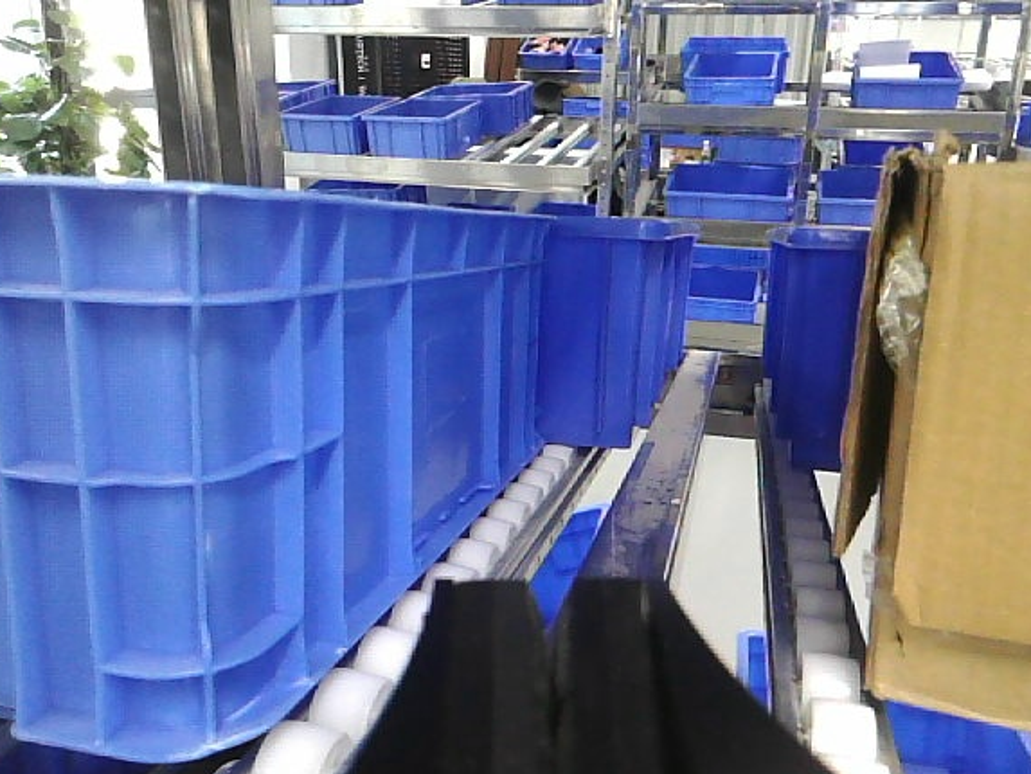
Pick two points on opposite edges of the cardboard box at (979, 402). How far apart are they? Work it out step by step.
True size ≈ 19.2 cm
Endpoints: (979, 166), (979, 717)
Size in the image = 717 - 166 = 551 px
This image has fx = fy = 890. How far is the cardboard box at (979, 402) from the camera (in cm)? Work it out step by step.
Distance = focal length * true size / size in the image = 890 * 19.2 / 551 = 31.0 cm
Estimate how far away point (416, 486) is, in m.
0.412
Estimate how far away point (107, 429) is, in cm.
24.8
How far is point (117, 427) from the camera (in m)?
0.248
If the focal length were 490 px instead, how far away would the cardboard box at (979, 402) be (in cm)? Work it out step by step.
Distance = focal length * true size / size in the image = 490 * 19.2 / 551 = 17.1 cm
